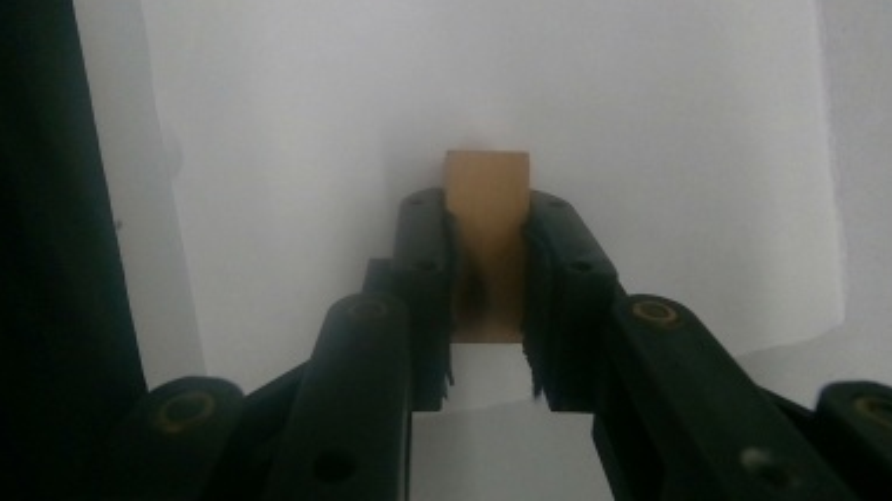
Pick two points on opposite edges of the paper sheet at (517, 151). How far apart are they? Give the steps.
True size: about 14.8 cm
Endpoints: (173, 176), (826, 129)
Size in the image = sqrt((826 - 173)^2 + (176 - 129)^2) = 655 px
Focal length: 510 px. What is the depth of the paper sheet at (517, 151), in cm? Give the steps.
Depth = focal length * true size / size in the image = 510 * 14.8 / 655 = 11.5 cm
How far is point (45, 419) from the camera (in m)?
0.112
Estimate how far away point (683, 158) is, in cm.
11.6
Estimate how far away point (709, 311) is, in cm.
11.9
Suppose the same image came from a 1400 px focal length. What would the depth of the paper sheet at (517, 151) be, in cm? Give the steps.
Depth = focal length * true size / size in the image = 1400 * 14.8 / 655 = 31.6 cm
